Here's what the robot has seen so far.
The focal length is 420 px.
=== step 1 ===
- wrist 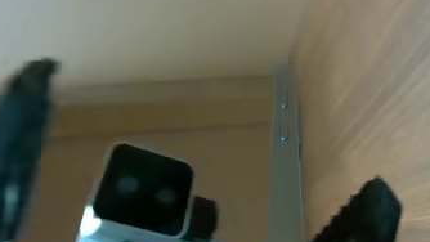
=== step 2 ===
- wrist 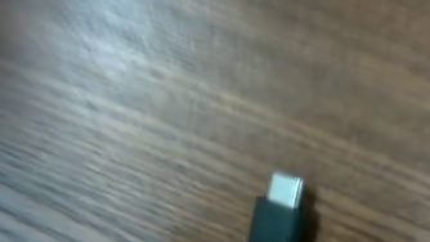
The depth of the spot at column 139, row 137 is 0.104 metres.
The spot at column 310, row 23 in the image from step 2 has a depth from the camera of 0.098 metres.
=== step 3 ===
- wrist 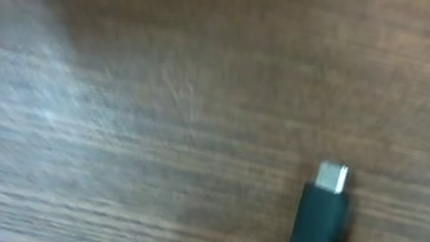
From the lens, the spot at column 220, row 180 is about 0.112 metres away.
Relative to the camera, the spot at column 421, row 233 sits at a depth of 0.104 metres.
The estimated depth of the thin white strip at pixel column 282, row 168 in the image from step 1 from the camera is 0.106 metres.
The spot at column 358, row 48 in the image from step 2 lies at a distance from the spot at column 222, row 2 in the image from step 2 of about 0.034 metres.
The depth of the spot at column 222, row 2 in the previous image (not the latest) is 0.102 metres.
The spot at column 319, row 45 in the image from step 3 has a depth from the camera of 0.110 metres.
